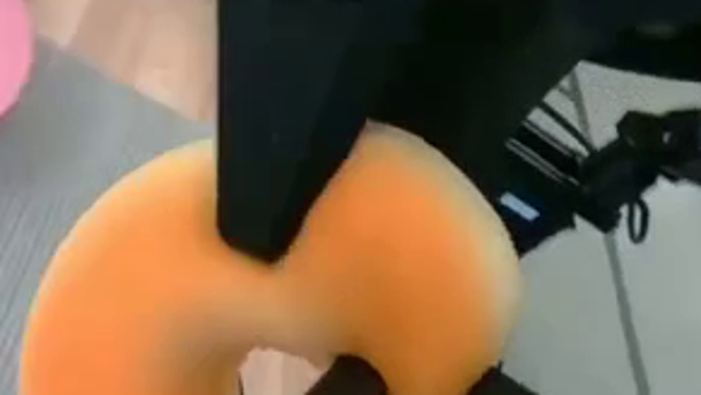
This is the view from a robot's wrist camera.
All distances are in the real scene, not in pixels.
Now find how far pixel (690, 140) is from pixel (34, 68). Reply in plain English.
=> About 56.4 cm, straight-line.
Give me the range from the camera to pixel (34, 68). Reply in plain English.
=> The depth is 47.1 cm.
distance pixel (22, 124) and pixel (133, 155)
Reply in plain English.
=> It comes to 6.7 cm.
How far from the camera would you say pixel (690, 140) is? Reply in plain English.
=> Close to 72.5 cm.
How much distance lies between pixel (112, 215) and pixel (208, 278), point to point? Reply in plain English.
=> approx 1.8 cm
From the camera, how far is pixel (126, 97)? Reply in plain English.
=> That's 50.7 cm.
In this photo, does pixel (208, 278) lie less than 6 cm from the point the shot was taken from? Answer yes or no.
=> No
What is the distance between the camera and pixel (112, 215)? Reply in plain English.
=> Pixel (112, 215) sits about 11.2 cm away.
